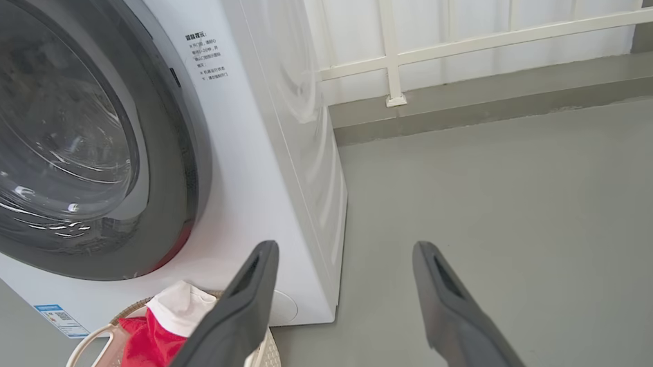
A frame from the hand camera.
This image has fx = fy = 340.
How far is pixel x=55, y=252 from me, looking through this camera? Somewhere near 0.521m.
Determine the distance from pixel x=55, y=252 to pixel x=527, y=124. I'd say 1.236m.
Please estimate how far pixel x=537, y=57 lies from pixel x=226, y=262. Just about 1.353m.
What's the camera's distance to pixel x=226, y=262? That's 0.544m.
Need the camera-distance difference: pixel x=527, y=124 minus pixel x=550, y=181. Around 0.254m deeper.
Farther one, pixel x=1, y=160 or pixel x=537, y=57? Farther: pixel x=537, y=57
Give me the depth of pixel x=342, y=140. The camera is 1.254m from pixel x=342, y=140.
